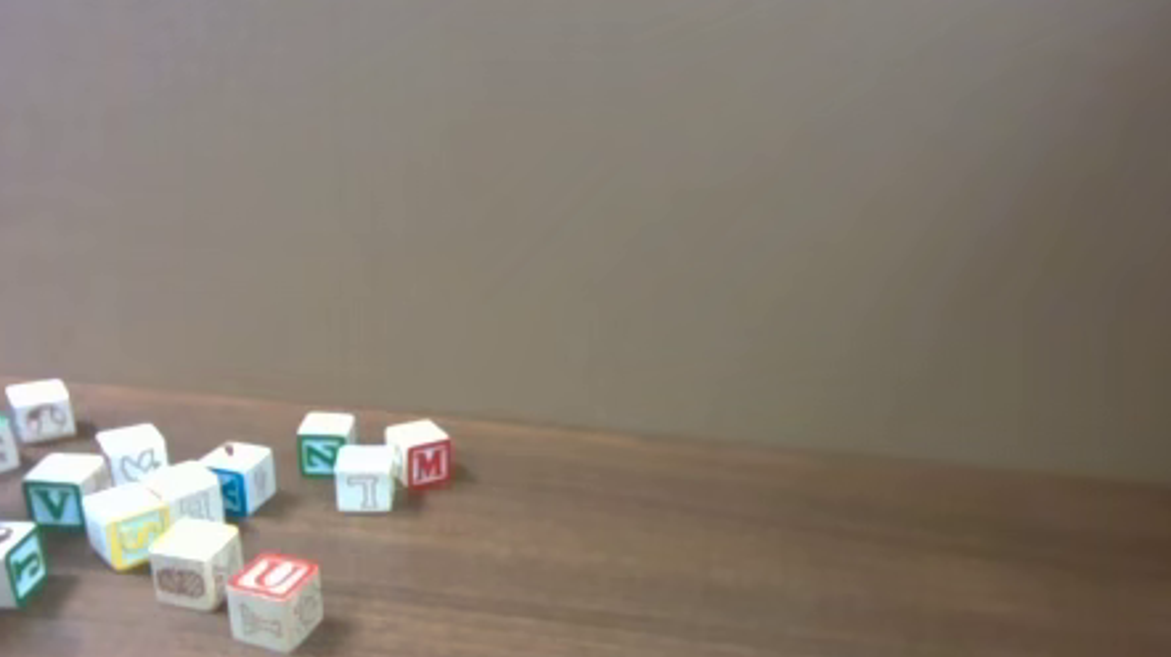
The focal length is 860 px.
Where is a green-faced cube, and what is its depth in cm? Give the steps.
Pixel: (67, 475)
Opposite edges: (25, 491), (96, 491)
Size in the image = 96 - 25 = 71 px
Physical size ≈ 3.5 cm
Distance from the camera = focal length × physical size / size in the image = 860 × 3.5 / 71 = 42.4 cm
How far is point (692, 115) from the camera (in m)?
0.542
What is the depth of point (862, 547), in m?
0.520
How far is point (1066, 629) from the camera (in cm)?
46.0
